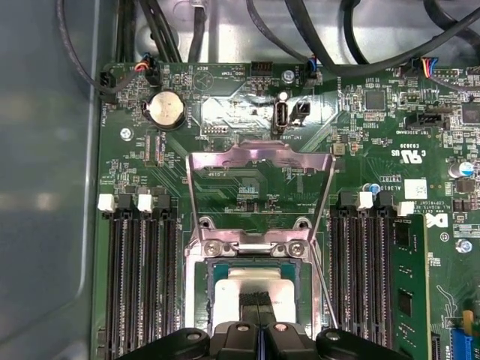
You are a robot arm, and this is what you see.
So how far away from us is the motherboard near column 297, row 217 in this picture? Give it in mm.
That's 170 mm.
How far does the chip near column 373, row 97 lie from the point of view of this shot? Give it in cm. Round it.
It's about 18 cm away.
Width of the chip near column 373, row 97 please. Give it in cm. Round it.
roughly 1 cm
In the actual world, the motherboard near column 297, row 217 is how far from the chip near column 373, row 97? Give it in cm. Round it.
Around 9 cm.
